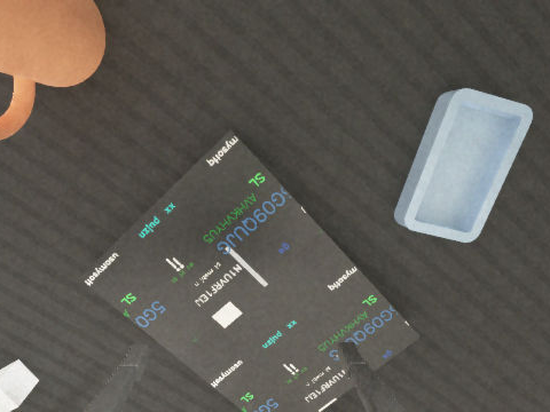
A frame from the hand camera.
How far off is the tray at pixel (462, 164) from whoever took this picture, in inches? I'd estimate 8.8 inches.
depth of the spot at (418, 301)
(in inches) Depth: 9.9 inches.
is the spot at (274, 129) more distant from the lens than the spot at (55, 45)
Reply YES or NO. YES.
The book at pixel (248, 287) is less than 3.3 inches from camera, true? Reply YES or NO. NO.
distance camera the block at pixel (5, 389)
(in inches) I'd say 7.5 inches.
